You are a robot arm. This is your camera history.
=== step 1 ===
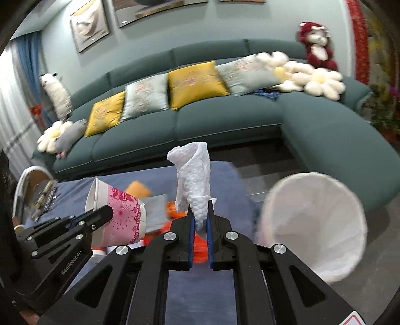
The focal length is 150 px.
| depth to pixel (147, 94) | 1113 mm |
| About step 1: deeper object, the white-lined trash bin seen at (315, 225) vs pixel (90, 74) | pixel (90, 74) |
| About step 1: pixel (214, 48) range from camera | 1132 mm |
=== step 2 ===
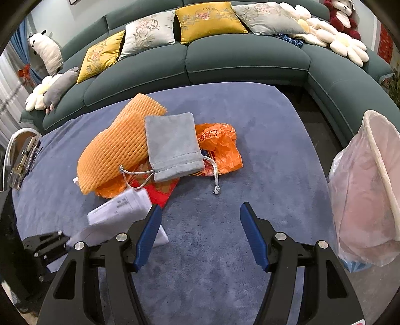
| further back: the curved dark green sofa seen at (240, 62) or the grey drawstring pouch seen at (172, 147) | the curved dark green sofa |
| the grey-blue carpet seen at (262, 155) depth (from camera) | 218 mm |
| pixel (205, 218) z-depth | 186 mm |
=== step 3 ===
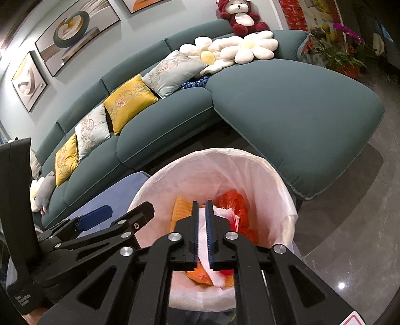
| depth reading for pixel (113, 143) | 987 mm |
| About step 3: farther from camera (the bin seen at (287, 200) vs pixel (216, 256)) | the bin seen at (287, 200) |
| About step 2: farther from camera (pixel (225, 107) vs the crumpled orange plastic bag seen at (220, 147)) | pixel (225, 107) |
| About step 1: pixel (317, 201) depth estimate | 320 mm |
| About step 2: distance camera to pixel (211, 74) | 690 mm |
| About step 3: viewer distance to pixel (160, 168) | 1179 mm |
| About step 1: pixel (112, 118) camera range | 1159 mm |
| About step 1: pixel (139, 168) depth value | 1133 mm |
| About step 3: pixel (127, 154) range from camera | 897 mm |
